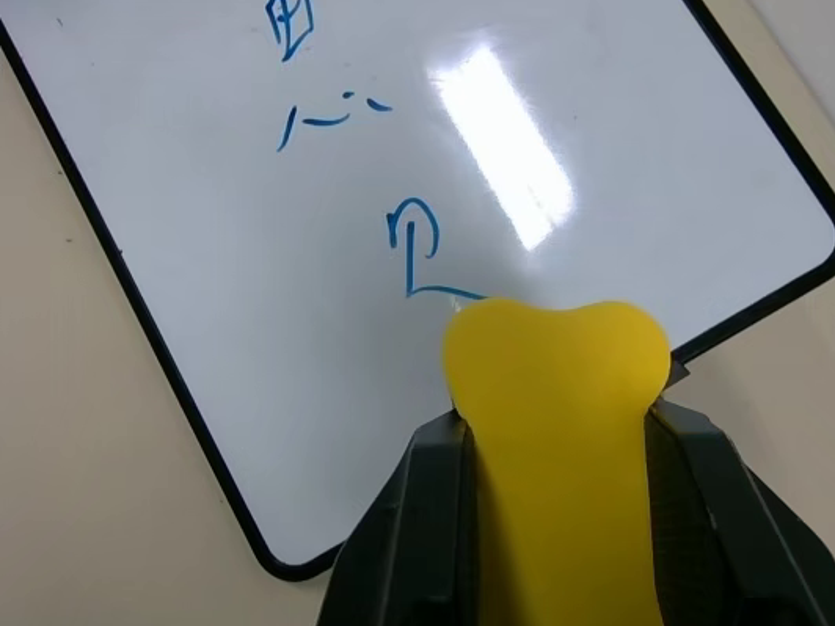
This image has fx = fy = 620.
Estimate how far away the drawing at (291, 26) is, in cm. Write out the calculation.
True size ≈ 1.3 cm
Edge pixels: (273, 29), (312, 23)
Size in the image = sqrt((312 - 273)^2 + (29 - 23)^2) = 39 px
Depth = focal length * true size / size in the image = 620 * 1.3 / 39 = 20.7 cm
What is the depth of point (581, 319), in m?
0.091
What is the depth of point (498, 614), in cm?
8.4
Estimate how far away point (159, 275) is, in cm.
19.9
